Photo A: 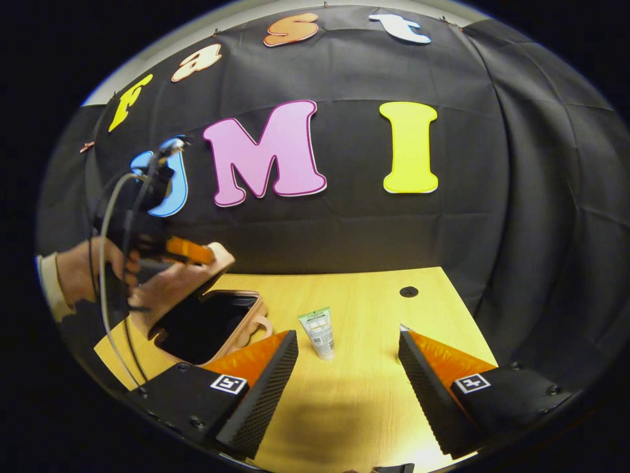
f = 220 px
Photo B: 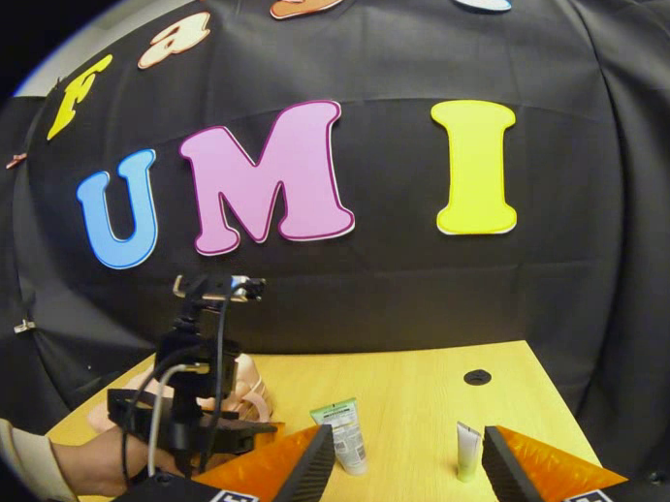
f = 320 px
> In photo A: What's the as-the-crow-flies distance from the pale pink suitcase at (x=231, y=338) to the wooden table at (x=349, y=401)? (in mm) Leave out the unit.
270
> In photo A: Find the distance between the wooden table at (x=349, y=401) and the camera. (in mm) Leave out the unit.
247
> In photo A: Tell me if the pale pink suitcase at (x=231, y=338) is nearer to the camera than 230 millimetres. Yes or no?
No
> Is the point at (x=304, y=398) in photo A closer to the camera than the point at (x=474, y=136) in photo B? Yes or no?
Yes
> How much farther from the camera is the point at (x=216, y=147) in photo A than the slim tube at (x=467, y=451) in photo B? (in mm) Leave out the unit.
296
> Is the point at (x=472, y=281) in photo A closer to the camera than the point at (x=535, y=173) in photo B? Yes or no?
No
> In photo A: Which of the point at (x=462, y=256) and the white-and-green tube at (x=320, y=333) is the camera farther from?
point at (x=462, y=256)
